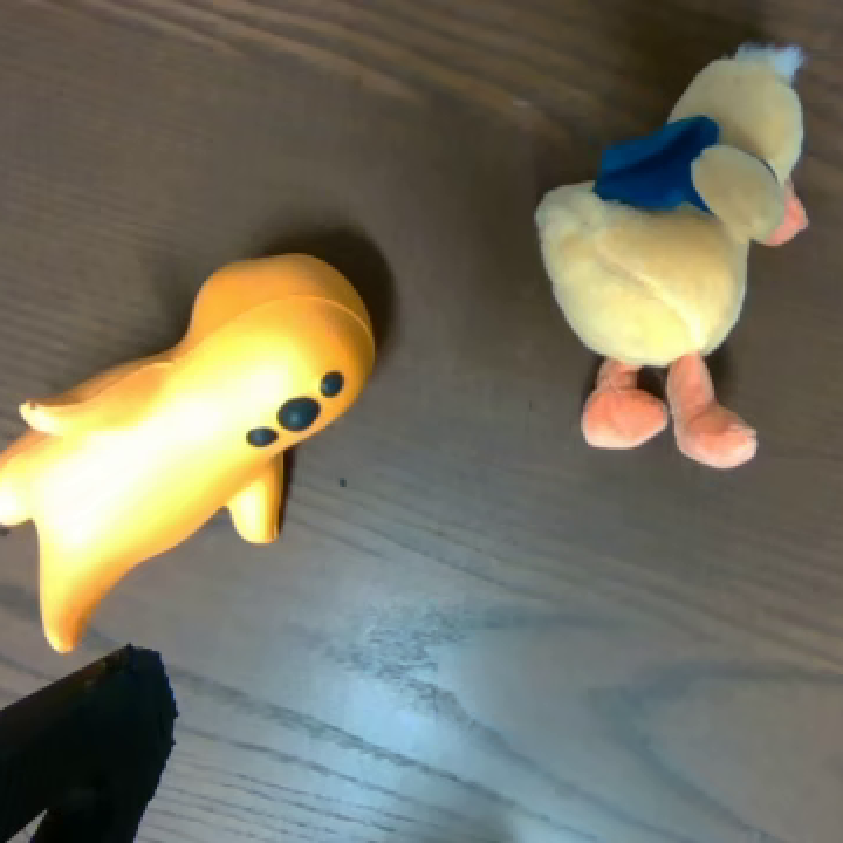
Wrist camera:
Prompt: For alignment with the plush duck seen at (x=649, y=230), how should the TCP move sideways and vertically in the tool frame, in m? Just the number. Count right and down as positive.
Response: (0.042, -0.020)

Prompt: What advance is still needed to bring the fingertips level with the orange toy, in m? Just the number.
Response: 0.140

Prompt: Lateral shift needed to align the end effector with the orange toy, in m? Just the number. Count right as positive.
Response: -0.115

